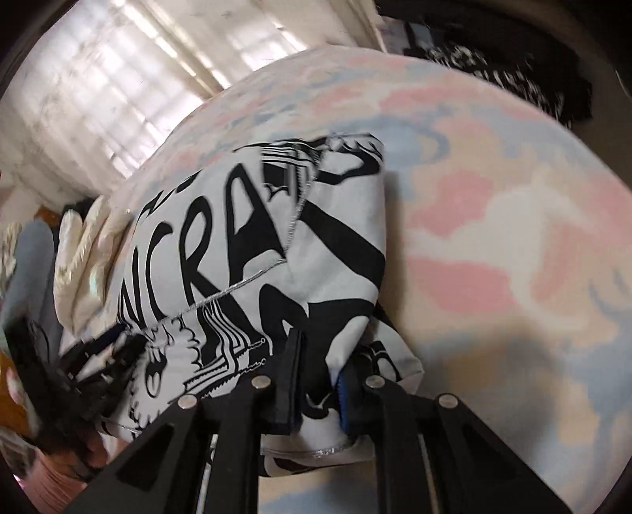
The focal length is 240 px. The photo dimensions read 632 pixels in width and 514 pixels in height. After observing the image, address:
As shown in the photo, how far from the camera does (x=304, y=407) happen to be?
0.250 ft

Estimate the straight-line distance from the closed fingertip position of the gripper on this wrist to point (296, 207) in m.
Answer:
0.075

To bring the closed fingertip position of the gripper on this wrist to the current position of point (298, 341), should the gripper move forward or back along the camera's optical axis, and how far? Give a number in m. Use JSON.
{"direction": "back", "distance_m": 0.032}

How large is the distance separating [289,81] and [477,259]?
0.577 m

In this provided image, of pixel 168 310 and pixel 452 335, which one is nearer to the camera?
pixel 452 335

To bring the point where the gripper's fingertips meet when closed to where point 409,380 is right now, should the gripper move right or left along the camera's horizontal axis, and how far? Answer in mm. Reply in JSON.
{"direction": "right", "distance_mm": 41}

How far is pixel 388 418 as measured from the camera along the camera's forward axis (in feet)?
0.189

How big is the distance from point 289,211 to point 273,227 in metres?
0.014

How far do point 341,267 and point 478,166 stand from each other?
143 mm

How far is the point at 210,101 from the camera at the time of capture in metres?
0.802

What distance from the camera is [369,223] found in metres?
0.123

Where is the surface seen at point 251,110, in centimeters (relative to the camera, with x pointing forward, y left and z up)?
(43.7, 14.5, 36.0)

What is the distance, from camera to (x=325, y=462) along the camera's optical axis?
7.2cm

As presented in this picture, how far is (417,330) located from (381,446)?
79 millimetres

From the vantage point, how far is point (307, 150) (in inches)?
6.05

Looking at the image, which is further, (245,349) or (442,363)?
(245,349)

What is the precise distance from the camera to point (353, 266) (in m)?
0.117

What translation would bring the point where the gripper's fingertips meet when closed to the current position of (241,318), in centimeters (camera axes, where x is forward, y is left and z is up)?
(1.1, 4.6, 0.9)

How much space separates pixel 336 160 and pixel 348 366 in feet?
0.389

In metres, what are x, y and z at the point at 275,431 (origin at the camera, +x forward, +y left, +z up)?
(0.060, 0.012, -0.047)

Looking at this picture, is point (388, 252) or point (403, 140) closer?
point (388, 252)

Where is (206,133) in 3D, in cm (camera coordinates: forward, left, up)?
(50.9, 28.7, 36.3)

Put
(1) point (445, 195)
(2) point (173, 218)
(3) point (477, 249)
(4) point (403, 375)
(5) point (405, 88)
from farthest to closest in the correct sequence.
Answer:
1. (5) point (405, 88)
2. (2) point (173, 218)
3. (1) point (445, 195)
4. (3) point (477, 249)
5. (4) point (403, 375)

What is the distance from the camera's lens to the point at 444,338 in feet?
0.361

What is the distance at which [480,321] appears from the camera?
105 millimetres

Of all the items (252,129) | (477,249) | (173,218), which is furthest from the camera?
(252,129)

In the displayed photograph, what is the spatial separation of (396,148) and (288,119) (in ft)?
0.711
